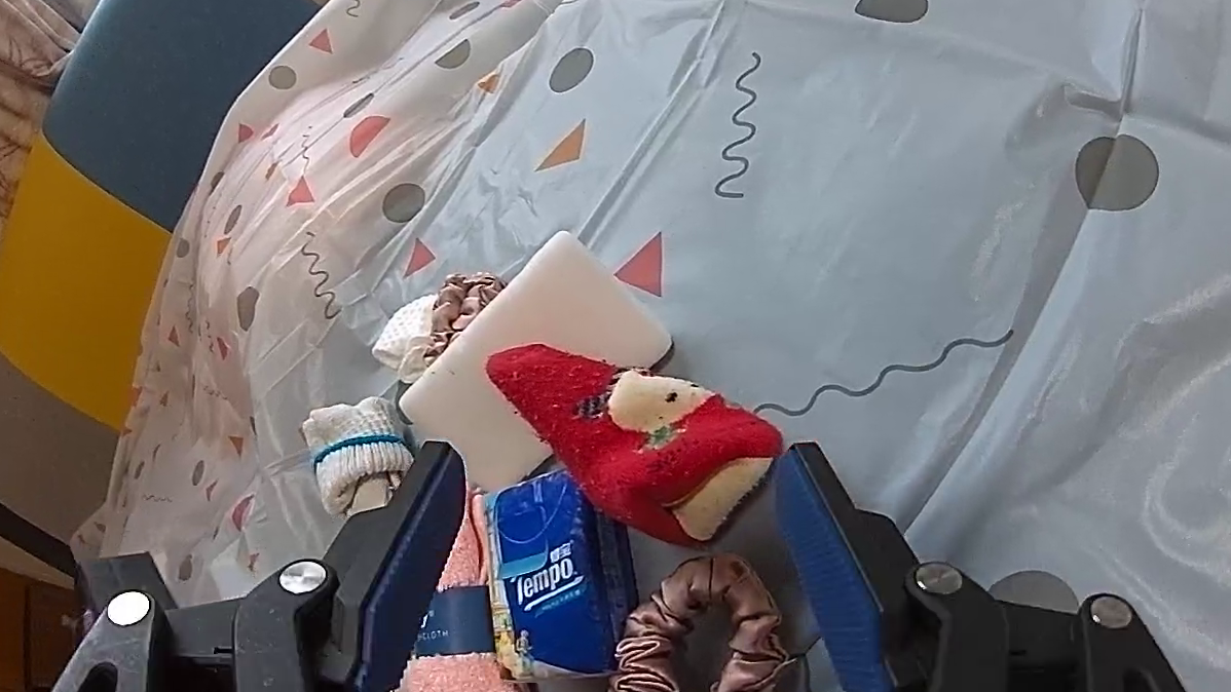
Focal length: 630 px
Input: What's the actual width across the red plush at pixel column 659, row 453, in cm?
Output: 4
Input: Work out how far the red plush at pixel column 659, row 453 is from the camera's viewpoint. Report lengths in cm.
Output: 17
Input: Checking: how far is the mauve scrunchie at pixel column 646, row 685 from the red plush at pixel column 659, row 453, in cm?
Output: 7
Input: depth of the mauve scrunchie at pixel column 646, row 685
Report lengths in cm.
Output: 16
